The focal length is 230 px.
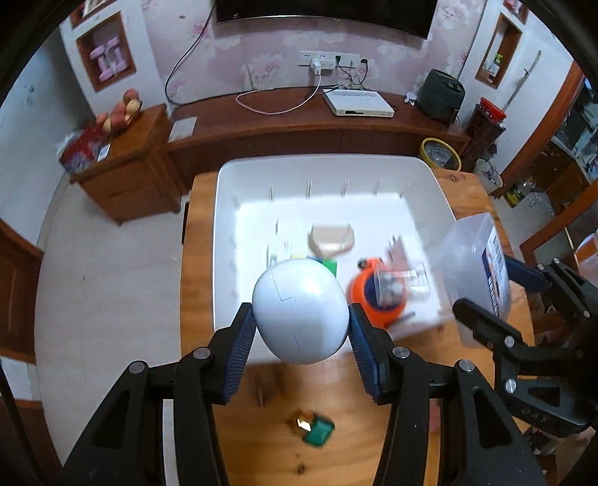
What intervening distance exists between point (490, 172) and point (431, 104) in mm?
699

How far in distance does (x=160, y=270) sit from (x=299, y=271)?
3.492 feet

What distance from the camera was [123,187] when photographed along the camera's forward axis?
2.607 feet

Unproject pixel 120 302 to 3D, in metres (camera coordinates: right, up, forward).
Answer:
(-0.881, -0.256, 0.850)

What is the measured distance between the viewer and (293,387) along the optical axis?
0.791 feet

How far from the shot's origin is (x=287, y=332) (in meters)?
0.096

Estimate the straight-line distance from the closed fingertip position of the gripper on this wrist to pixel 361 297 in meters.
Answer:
0.150

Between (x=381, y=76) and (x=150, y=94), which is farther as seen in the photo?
(x=381, y=76)

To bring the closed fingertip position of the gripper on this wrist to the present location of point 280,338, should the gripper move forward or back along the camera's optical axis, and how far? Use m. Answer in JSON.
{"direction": "back", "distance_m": 0.033}

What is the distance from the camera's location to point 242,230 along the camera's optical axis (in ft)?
1.050

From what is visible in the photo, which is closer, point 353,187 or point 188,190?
point 353,187

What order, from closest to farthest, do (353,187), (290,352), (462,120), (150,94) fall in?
1. (290,352)
2. (353,187)
3. (150,94)
4. (462,120)

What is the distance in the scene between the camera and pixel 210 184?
1.173 ft

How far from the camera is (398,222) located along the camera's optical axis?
342mm

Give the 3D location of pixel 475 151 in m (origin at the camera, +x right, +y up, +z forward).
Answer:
(1.146, 0.642, 1.066)

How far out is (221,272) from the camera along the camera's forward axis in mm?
230

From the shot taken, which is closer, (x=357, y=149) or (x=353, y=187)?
(x=353, y=187)

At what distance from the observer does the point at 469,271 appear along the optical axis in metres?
0.116

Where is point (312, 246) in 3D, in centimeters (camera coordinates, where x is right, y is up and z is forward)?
(1.6, 0.6, 30.4)

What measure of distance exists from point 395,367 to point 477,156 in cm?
168.9

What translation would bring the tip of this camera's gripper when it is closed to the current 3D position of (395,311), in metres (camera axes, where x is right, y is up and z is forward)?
(0.115, -0.039, 0.121)

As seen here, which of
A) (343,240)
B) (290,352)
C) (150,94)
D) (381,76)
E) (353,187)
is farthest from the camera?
(381,76)

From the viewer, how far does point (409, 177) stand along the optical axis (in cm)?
32.6

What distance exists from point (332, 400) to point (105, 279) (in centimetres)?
125.8

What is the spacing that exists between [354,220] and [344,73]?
1110 millimetres

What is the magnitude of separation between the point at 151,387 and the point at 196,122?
44.01 inches

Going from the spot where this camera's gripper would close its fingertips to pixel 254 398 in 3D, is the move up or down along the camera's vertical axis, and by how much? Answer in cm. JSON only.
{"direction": "down", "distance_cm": 14.4}
